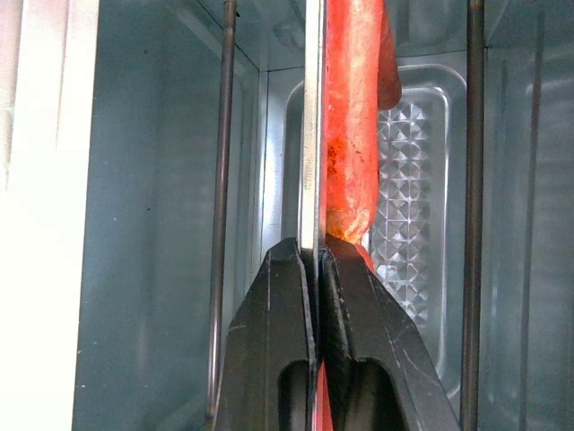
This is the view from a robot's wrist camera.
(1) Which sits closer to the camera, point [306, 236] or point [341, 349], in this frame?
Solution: point [341, 349]
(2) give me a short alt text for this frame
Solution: Wrist view of black gripper above a grey bin
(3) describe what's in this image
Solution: A black gripper points down into a grey-green container with a diamond-textured metallic-looking base, with a shiny reddish-orange item beside a thin upright strip and dark rods on either side.
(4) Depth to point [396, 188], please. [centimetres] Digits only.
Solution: 32.7
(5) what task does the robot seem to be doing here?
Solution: Handling a reddish-orange item over a bin
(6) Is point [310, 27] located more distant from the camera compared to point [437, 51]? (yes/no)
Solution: No.
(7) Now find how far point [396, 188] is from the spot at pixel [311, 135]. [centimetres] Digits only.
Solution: 26.3
